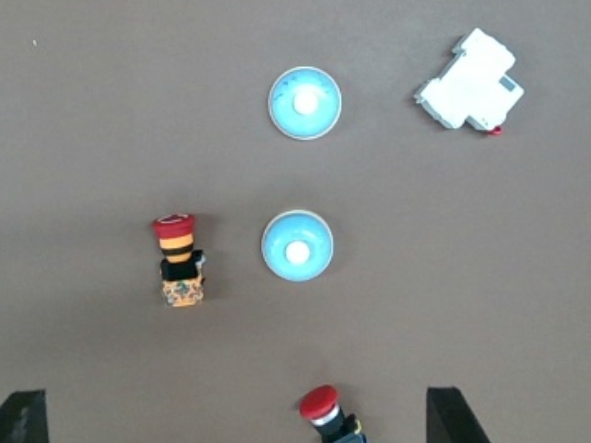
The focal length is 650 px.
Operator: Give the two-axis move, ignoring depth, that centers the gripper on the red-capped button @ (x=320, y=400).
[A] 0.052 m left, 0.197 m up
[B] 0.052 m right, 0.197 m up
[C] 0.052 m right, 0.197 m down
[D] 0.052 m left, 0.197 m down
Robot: [C]
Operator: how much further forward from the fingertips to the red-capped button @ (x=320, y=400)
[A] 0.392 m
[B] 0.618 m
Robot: [A]
